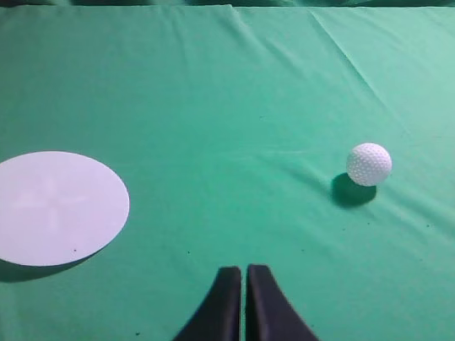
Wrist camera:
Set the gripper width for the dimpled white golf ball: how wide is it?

3.8 centimetres

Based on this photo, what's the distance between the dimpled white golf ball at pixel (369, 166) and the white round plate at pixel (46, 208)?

27.0 centimetres

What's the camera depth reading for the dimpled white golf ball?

36.7 centimetres

